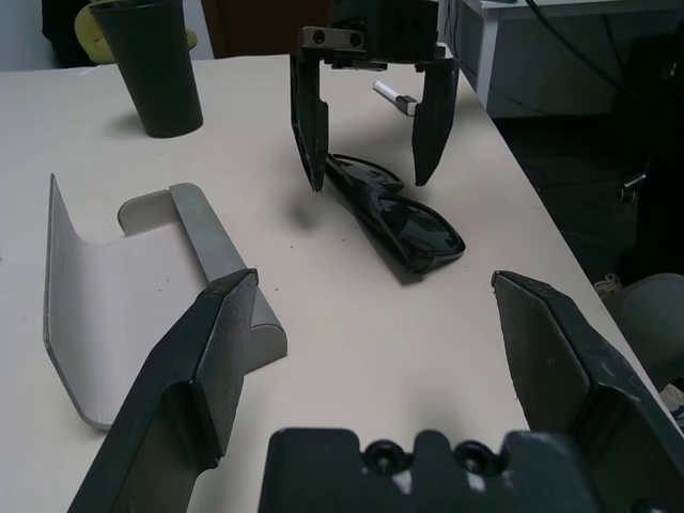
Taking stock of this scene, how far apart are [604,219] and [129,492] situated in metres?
1.804

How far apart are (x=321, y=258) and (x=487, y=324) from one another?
0.340 ft

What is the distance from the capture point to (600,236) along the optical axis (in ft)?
4.802

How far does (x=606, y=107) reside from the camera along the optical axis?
2.116 metres

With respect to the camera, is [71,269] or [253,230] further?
[253,230]

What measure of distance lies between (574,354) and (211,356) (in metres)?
0.073

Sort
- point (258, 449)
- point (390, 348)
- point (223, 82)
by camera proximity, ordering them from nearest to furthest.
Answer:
point (258, 449) < point (390, 348) < point (223, 82)

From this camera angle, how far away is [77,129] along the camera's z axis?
1.561ft

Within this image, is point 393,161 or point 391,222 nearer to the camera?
point 391,222

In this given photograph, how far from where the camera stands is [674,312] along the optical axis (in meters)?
0.355

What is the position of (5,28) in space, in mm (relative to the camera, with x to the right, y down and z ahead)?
(-1385, -946, 1723)

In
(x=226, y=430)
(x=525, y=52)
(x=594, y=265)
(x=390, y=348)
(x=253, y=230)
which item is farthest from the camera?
(x=525, y=52)

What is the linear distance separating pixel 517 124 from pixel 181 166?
2.216 metres

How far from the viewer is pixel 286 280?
241mm

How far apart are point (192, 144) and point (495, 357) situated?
351mm

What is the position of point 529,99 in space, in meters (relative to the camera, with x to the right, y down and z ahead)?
(0.968, -0.808, 2.131)

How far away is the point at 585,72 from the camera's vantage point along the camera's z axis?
2.026 meters

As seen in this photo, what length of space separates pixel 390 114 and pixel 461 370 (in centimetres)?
32.6

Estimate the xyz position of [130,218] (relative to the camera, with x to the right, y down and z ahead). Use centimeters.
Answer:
(-14.1, -2.6, 28.0)

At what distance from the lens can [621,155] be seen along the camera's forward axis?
6.285 feet

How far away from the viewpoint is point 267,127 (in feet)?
1.432

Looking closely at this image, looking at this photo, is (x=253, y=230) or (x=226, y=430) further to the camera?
(x=253, y=230)

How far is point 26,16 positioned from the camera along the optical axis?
1813 mm
